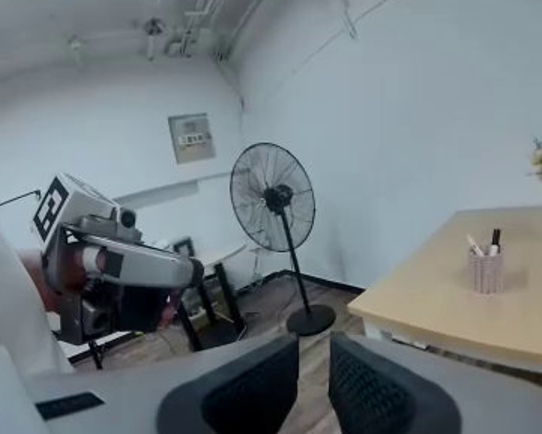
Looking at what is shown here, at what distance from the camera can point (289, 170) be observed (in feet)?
5.278

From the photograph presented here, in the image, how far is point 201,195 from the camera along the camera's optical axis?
2667 mm

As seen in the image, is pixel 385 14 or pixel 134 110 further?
pixel 134 110

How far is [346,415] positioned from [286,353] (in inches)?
1.63

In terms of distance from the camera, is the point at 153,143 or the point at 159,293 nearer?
the point at 159,293

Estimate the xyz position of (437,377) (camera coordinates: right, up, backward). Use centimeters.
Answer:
(5.2, -5.4, -5.2)

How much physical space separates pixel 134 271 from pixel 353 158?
1.660m

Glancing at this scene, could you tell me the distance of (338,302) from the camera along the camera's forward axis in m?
1.913

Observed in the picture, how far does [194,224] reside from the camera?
8.597 ft

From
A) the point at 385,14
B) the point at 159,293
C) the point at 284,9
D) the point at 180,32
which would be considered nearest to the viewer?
the point at 159,293

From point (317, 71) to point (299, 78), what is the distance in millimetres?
232

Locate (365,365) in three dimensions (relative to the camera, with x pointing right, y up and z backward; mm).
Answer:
(35, -59, -74)

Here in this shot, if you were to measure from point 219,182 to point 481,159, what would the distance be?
2.566 metres

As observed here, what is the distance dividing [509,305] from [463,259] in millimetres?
267

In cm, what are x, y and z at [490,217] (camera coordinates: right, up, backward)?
(97.4, 0.3, -72.8)

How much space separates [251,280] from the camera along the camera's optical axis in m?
2.843

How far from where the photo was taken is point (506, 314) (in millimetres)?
263

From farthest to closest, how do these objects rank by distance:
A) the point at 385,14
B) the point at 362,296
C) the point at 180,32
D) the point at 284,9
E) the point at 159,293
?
the point at 180,32
the point at 284,9
the point at 385,14
the point at 362,296
the point at 159,293

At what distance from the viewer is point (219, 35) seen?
235.0cm

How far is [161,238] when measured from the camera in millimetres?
2447

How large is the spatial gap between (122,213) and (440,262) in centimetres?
75.7

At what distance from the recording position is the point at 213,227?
272.4 centimetres

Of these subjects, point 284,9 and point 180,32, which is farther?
point 180,32
